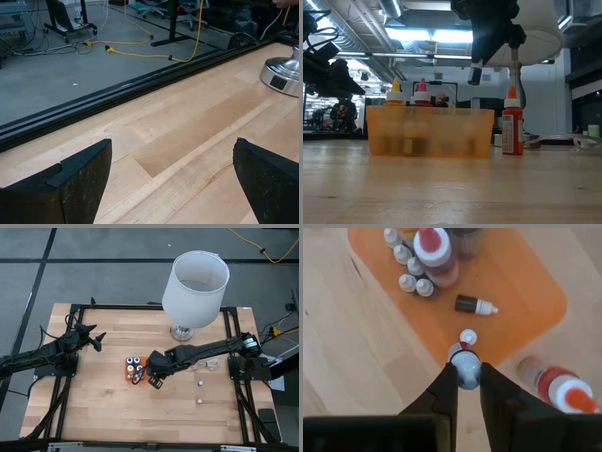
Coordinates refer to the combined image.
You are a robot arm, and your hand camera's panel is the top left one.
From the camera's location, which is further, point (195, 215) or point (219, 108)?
point (219, 108)

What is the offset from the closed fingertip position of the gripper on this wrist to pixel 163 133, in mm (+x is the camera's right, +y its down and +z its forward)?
(8, 13, 195)

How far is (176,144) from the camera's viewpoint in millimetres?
288

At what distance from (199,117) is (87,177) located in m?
0.281

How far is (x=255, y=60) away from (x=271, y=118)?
0.251m

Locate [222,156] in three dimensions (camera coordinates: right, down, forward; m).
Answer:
(0.101, 0.060, 0.273)

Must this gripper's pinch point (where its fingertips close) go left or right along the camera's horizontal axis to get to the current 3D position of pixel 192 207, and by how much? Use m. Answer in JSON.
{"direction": "right", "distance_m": 0.034}

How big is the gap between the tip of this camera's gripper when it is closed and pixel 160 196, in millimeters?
139

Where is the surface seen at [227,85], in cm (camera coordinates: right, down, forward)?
(16.7, -5.8, 42.4)

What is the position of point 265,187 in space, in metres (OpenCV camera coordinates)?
(0.046, 0.030, 0.077)

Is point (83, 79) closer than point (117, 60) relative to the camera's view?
Yes

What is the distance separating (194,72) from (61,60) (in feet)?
7.200

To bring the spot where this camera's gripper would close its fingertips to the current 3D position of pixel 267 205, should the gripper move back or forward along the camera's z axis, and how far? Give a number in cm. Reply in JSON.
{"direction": "back", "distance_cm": 3.3}

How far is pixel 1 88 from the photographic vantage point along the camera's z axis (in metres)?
1.824

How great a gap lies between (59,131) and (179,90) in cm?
22.6

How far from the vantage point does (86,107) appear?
32.2cm

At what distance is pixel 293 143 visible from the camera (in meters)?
0.295

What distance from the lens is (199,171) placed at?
0.253m

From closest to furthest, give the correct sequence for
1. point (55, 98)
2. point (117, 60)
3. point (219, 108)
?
point (219, 108)
point (55, 98)
point (117, 60)

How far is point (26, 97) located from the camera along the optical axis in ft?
5.668

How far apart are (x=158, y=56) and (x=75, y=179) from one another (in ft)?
8.273

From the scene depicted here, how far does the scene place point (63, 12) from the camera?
8.353 ft

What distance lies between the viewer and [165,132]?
306mm

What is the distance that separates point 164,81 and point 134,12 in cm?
412.6

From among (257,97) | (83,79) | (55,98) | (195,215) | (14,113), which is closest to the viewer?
(195,215)

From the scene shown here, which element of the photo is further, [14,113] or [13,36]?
[13,36]

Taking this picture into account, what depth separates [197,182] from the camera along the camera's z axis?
0.241m
